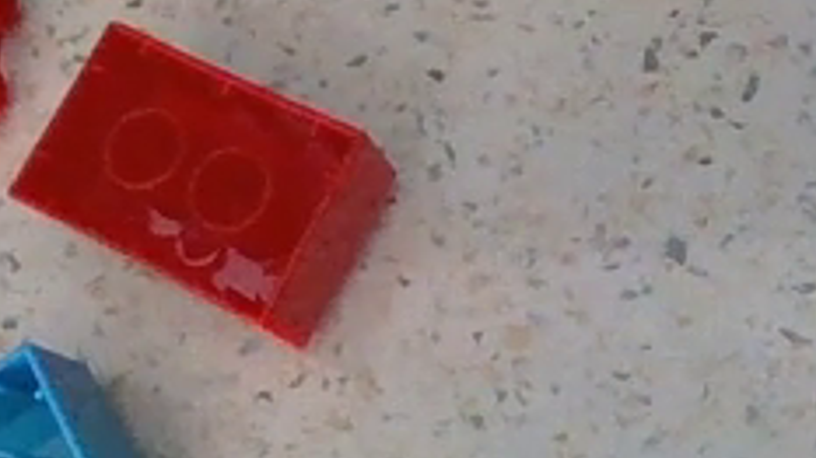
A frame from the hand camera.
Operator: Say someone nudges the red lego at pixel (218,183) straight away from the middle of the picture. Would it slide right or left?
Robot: left
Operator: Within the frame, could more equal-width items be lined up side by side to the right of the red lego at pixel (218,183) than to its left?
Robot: yes
